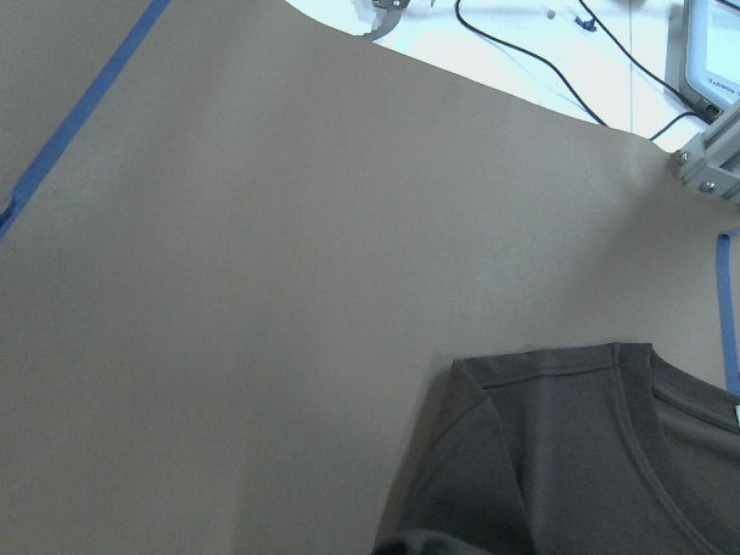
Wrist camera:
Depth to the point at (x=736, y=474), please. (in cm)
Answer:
30.0 centimeters
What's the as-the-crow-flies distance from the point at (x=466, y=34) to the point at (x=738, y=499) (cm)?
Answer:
48.7 centimeters
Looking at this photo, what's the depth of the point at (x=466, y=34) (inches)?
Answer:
23.4 inches
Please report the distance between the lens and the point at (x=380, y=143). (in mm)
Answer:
353 millimeters
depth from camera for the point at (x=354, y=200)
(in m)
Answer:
0.328 meters
